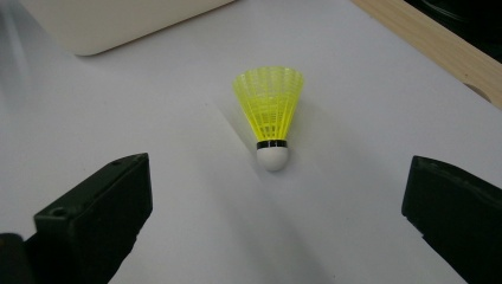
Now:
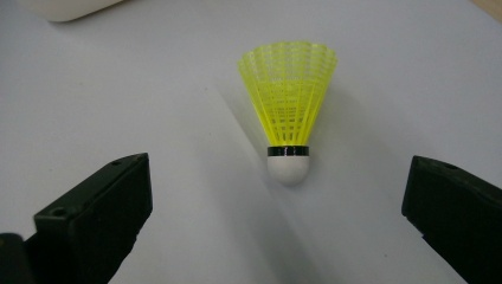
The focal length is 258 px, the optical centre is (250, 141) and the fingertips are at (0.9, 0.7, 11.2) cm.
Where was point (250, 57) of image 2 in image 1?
[242, 78]
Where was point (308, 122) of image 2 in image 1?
[285, 123]
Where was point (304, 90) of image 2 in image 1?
[281, 100]
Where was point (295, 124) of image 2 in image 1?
[276, 125]
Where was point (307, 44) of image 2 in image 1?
[281, 68]
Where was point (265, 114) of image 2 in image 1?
[254, 118]
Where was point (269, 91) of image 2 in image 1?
[256, 102]
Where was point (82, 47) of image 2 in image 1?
[104, 75]
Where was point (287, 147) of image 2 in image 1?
[270, 141]
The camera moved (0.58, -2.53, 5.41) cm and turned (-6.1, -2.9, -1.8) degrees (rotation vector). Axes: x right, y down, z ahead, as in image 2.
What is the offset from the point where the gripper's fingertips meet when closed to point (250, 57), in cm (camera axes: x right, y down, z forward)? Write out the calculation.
In image 1: (242, 78)
Lens distortion: small
Without the rotation = (242, 78) rotated by (6.1, 2.9, 1.8) degrees = (258, 48)
Parallax in y = 48 - 57 = -9 px, too small to triangulate
Depth by eye ≈ 15.3 cm
Right of the camera = (x - centre x) × depth / focal length = (250 - 250) × 15.3 / 258 = 0.0 cm
Down from the camera = (y - centre y) × depth / focal length = (57 - 141) × 15.3 / 258 = -5.0 cm
From the fingertips = (right, down, depth) - fingertips = (0.0, -5.0, 15.3) - (0.9, 0.7, 11.2) = (-0.9, -5.7, 4.1) cm
Would the fingertips close on that exact spot? no
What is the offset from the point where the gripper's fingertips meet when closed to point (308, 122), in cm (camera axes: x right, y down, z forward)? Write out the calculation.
In image 1: (285, 123)
Lens distortion: small
Without the rotation = (285, 123) rotated by (6.1, 2.9, 1.8) degrees = (300, 96)
Parallax in y = 96 - 122 = -26 px
Pixels from centre = 96 - 141 = -45 px
Depth = (focal length × move down - pixels from centre × move ahead) / parallax = (258 × (-2.53) - (-45) × 5.41) / (-26) = (-652.74 - (-243.45)) / (-26) = -409.29 / (-26) = 15.7 cm
Right of the camera = (x - centre x) × depth / focal length = (308 - 250) × 15.7 / 258 = 3.5 cm
Down from the camera = (y - centre y) × depth / focal length = (122 - 141) × 15.7 / 258 = -1.2 cm
From the fingertips = (right, down, depth) - fingertips = (3.5, -1.2, 15.7) - (0.9, 0.7, 11.2) = (2.6, -1.9, 4.5) cm
Would the fingertips close on that exact spot? no
